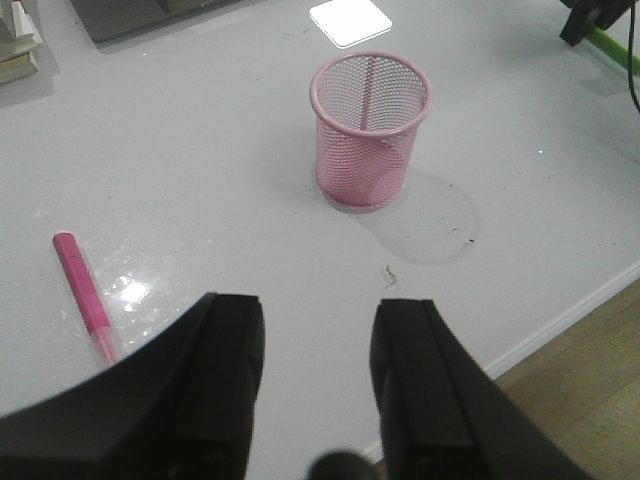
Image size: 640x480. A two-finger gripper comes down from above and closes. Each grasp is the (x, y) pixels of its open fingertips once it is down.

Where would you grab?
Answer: [[63, 308], [112, 284]]

